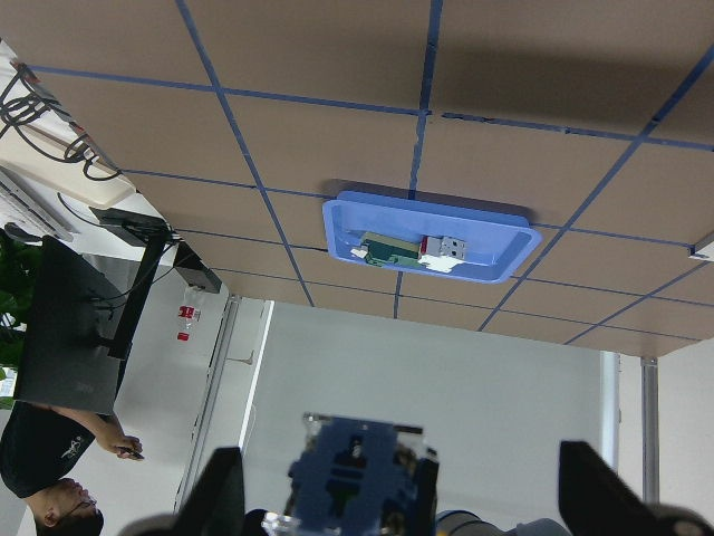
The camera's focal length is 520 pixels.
How much distance separates the camera from the spot at pixel <472, 399>?
A: 2.198 m
B: 4.486 m
A

Compute the depth of the spot at pixel <436, 68> in camera coordinates.
A: 0.515 m
B: 0.159 m
C: 0.348 m
D: 0.235 m
A

Depth order question: does the spot at pixel <615, 450> come after the spot at pixel <594, 302> going away from the camera?
A: No
B: Yes
B

Is the distance from the camera to the spot at pixel <333, 79> smaller than the distance from the camera to the spot at pixel <500, 444>?
A: No
B: Yes
B

What is the distance between the camera and the spot at pixel <412, 156>?
A: 2.001 m
B: 1.159 m
C: 0.671 m
C

Compute the norm of the vector from the spot at pixel <615, 450> to the spot at pixel <594, 302>.
A: 1.824 m
B: 1.284 m
B

What distance is there between the spot at pixel <412, 156> and the spot at pixel <472, 399>?
A: 2.543 m
B: 1.728 m
C: 1.175 m
B

Measure the straight-line distance from the spot at pixel <436, 68> to the spot at pixel <333, 79>.
A: 0.112 m
B: 0.176 m
A

